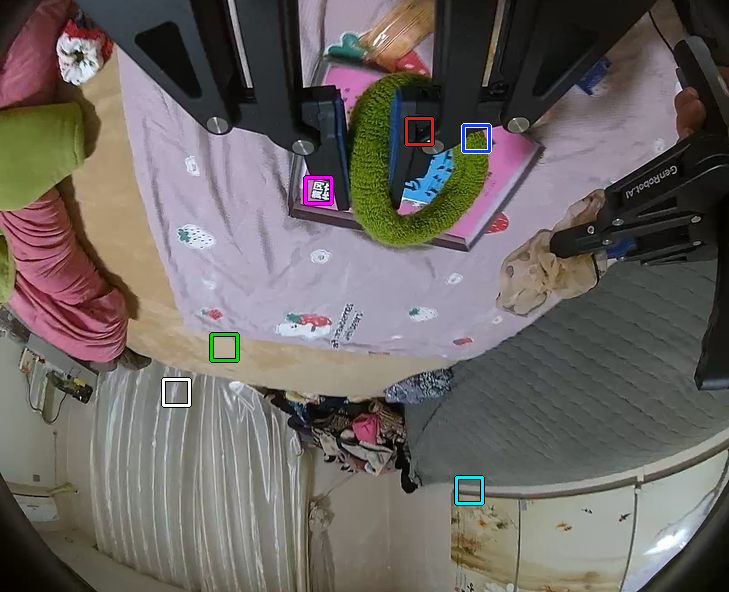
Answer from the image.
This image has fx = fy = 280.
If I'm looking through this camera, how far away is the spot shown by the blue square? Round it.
Close to 11 centimeters.
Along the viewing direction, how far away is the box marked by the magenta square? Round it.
39 centimeters.
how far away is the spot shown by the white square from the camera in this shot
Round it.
It's about 193 centimeters away.
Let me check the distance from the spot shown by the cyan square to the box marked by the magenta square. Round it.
Somewhere around 173 centimeters.
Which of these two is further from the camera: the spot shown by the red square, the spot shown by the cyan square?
That's the spot shown by the cyan square.
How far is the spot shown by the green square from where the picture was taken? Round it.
It's about 90 centimeters away.
